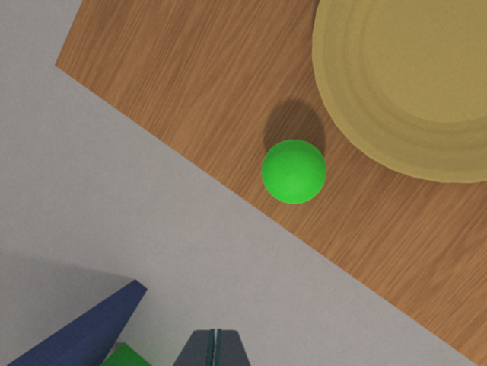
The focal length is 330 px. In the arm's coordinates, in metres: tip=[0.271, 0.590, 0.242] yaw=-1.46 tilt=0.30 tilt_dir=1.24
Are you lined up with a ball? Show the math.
Ball: at (294, 171)
Going straight down, the gripper lands at: (291, 214)
Gap right in the image ≈ 0.008 m
Gap up in the image ≈ 0.046 m
Image right, in the arm's axes = (cos(yaw), sin(yaw)) = (cos(-1.46), sin(-1.46)) = (0.111, -0.994)
Image up, in the arm's axes = (-sin(yaw), cos(yaw)) = (0.994, 0.111)
Move = gap right × image right + gap up × image up = 0.008 × (0.111, -0.994) + 0.046 × (0.994, 0.111) = (0.047, -0.003) m
Target = tip + move = (0.271, 0.590) + (0.047, -0.003) = (0.318, 0.587) m
Length of the move = √(0.047² + (-0.003)²) = 0.047 m
Lined up (within 0.02 m)? 0.047 ≥ 0.02, so no
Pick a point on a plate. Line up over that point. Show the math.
Plate: at (408, 82)
Going straight down, the gripper lands at: (291, 214)
Gap right in the image ≈ 0.097 m
Gap up in the image ≈ 0.121 m
Image right, in the arm's axes = (cos(yaw), sin(yaw)) = (cos(-1.46), sin(-1.46)) = (0.111, -0.994)
Image up, in the arm's axes = (-sin(yaw), cos(yaw)) = (0.994, 0.111)
Move = gap right × image right + gap up × image up = 0.097 × (0.111, -0.994) + 0.121 × (0.994, 0.111) = (0.131, -0.083) m
Target = tip + move = (0.271, 0.590) + (0.131, -0.083) = (0.402, 0.507) m
Length of the move = √(0.131² + (-0.083)²) = 0.155 m
Lined up before moving (within 0.02 m)? 0.155 ≥ 0.02, so no
